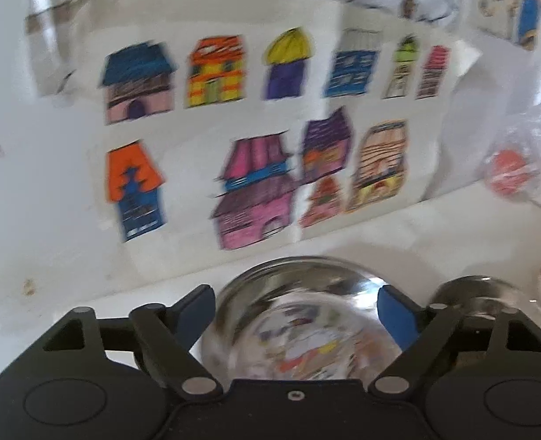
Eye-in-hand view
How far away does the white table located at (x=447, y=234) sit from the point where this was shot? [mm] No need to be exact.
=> 366 millimetres
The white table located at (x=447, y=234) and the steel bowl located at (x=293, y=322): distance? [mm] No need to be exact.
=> 238 millimetres
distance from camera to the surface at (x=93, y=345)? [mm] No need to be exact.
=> 77 millimetres
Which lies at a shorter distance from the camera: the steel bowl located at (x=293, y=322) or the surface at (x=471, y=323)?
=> the surface at (x=471, y=323)
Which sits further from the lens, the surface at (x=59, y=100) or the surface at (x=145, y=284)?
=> the surface at (x=145, y=284)
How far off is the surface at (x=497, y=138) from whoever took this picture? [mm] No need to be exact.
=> 429 millimetres
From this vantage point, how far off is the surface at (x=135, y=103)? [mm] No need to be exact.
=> 194 millimetres
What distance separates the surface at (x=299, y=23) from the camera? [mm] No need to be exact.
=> 209 millimetres
